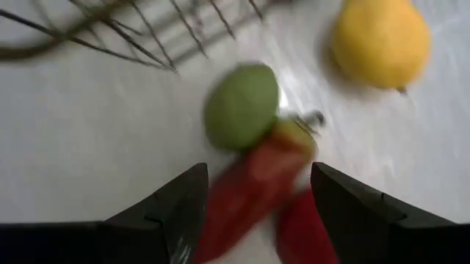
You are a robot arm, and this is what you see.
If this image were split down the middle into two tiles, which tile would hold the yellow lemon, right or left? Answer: right
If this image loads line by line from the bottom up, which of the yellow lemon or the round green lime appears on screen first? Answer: the round green lime
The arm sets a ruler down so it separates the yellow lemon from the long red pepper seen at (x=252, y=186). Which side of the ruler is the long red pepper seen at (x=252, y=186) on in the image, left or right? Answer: left
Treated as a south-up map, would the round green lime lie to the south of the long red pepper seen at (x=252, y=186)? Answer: yes
